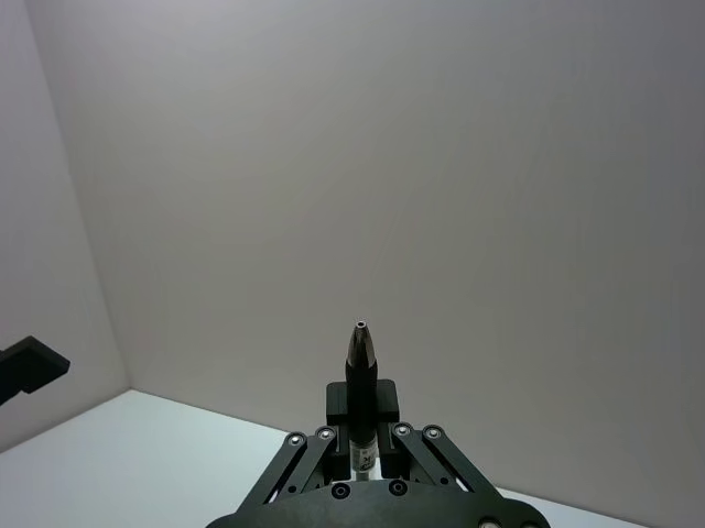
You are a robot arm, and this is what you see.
Question: What's the front-to-back distance from the pen at 361,364 to point 701,209, relative to the camera (cm)? Tell me briefly.
Answer: Depth difference is 18.6 centimeters.

Question: What's the front-to-back distance from point 354,198 to point 101,187, relative to the camera (cm)? Tell me briefly.
Answer: Depth difference is 27.1 centimeters.

Question: What's the front-to-back distance from point 488,200 to point 418,300, relative to the camera (cm)? Tell me briefly.
Answer: Depth difference is 6.9 centimeters.

Question: What's the front-to-back distance from point 516,257 to point 49,189, relative to the camera (cm)? Tell me briefly.
Answer: Depth difference is 32.7 centimeters.

